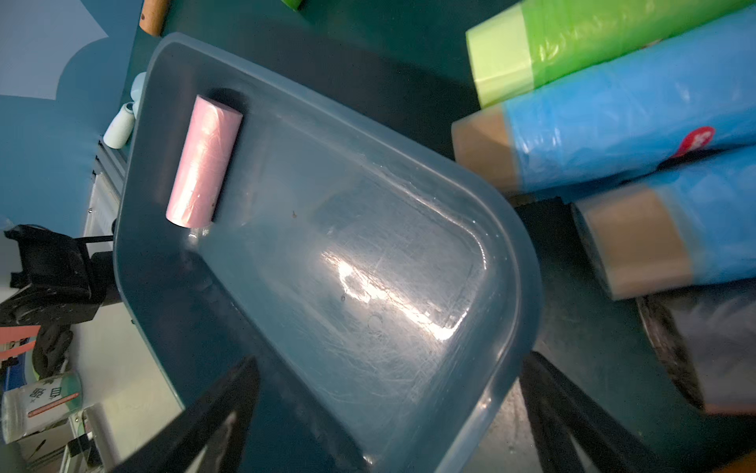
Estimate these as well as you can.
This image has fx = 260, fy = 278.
Going by the photo, to move the pink roll located at (216, 120) to where the green roll located at (544, 38) is, would you go right or left?
right
gripper goes 4cm forward, fingertips short of the green roll located at (544, 38)? Reply YES or NO.
YES
Versus the pink roll located at (216, 120), is the green roll located at (544, 38) closer or farther in camera depth?
closer
